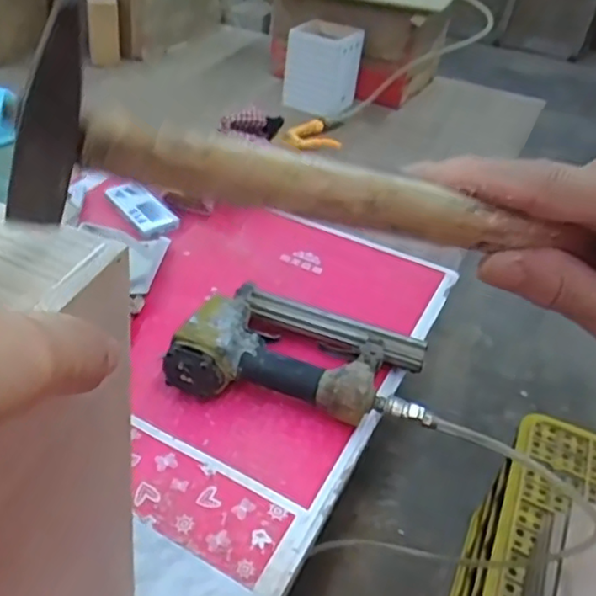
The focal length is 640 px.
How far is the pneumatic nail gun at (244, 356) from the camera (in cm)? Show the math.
Edges: (204, 302), (420, 371)
Physical size ≈ 23.1 cm
Size in the image = √((420 − 204)² + (371 − 302)²) = 227 px
Distance from the camera = focal length × physical size / size in the image = 640 × 23.1 / 227 = 65.1 cm
